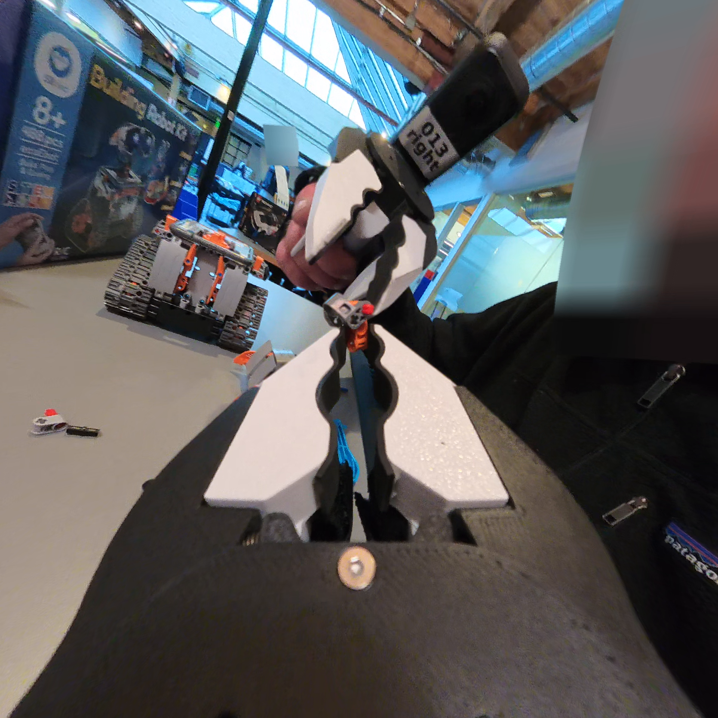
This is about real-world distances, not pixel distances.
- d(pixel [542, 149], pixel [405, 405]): 453.4 centimetres
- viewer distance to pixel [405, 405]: 8.7 centimetres
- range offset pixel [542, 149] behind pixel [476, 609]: 332.7 centimetres
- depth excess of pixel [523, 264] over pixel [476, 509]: 357.1 centimetres
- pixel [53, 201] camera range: 31.2 centimetres
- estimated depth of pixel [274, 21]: 479.8 centimetres
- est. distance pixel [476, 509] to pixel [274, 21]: 732.1 centimetres
